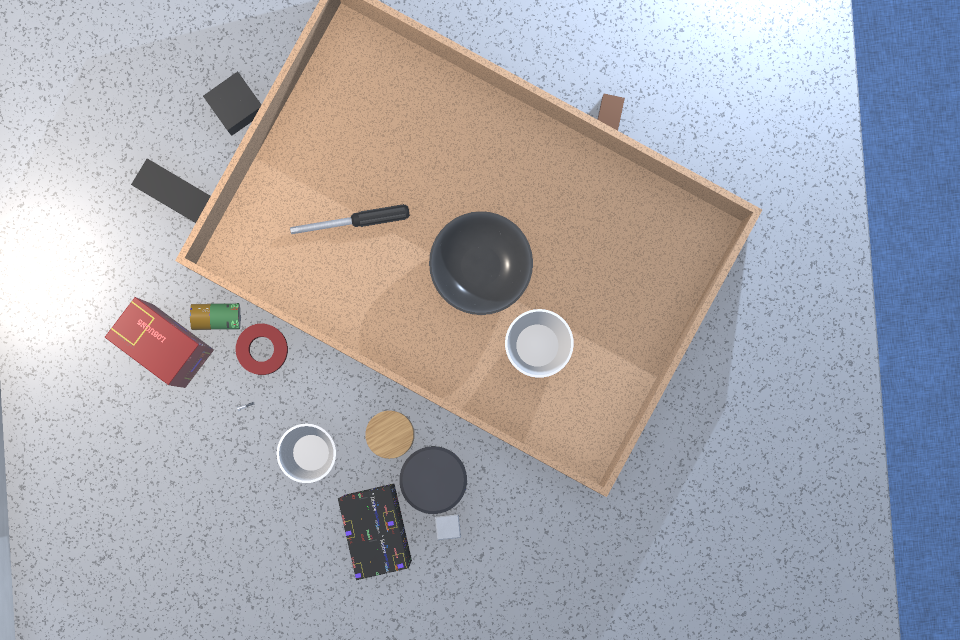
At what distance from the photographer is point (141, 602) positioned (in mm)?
2909

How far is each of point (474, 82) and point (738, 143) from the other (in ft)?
1.136

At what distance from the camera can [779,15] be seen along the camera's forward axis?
9.681ft

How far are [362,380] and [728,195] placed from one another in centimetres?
51.9

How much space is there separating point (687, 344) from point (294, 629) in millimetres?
615

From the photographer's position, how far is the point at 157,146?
9.636ft

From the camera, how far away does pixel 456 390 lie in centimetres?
292.1

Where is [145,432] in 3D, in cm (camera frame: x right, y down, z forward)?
(-42.4, 14.3, 291.9)

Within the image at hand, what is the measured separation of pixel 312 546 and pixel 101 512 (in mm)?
271

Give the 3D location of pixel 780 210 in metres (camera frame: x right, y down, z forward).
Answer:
(0.384, -0.140, 2.938)

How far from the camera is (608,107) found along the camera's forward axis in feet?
9.542

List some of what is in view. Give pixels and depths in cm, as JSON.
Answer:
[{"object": "can", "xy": [433, 480], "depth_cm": 288.4}, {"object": "bowl", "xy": [481, 263], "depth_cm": 292.5}]

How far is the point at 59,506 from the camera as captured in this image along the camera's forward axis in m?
2.914

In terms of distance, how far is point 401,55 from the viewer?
2942mm

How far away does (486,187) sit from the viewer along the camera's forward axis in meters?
2.934
